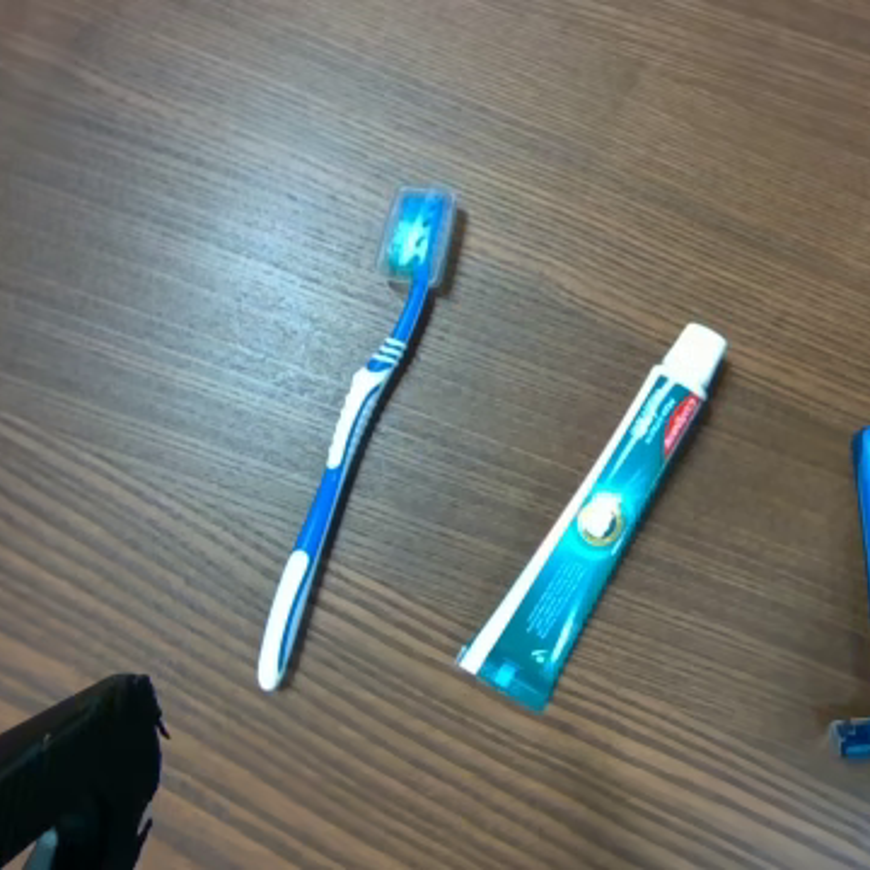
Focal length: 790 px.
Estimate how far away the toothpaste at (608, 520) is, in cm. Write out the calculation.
Real size ≈ 14.2 cm
Edge pixels: (498, 686), (726, 345)
Size in the image = √((726 − 498)² + (686 − 345)²) = 410 px
Distance = focal length × real size ÷ size in the image = 790 × 14.2 ÷ 410 = 27.4 cm
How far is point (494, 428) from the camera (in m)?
0.285
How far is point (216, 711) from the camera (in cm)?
27.4
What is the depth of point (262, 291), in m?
0.290
